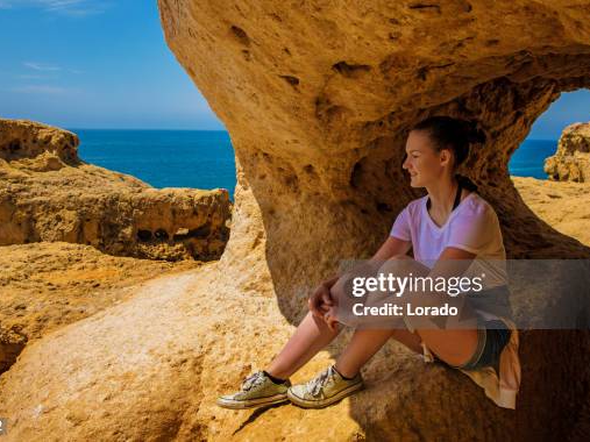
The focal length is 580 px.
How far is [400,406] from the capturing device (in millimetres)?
2390

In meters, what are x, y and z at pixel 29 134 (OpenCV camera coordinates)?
(-3.69, -1.21, 8.00)

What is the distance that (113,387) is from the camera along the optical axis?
315 cm

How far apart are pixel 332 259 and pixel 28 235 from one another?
15.7 ft

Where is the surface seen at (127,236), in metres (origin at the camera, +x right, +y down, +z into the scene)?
(-1.99, 0.19, 6.86)

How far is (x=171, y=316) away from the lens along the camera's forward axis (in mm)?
3779

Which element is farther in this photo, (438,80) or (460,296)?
(438,80)

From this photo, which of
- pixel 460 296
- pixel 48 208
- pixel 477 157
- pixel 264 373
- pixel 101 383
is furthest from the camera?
pixel 48 208

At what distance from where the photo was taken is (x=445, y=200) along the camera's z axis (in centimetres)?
235

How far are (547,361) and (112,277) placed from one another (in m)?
3.60

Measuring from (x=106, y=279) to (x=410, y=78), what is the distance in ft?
11.0

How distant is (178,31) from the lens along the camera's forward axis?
3.35 meters

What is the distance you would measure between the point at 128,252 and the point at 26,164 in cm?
228

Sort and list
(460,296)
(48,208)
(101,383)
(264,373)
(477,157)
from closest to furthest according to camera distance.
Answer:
(460,296) → (264,373) → (101,383) → (477,157) → (48,208)

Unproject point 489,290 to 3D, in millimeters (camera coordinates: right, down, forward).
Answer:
(754, 269, 2295)

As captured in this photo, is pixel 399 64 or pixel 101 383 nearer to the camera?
pixel 399 64

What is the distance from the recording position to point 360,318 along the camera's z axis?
7.69 feet

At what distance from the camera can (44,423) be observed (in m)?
3.14

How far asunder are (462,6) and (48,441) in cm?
289

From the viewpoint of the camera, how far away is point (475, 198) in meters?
2.23

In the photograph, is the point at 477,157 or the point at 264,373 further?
the point at 477,157

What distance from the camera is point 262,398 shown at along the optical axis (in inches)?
103

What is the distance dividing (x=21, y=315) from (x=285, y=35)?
10.00ft
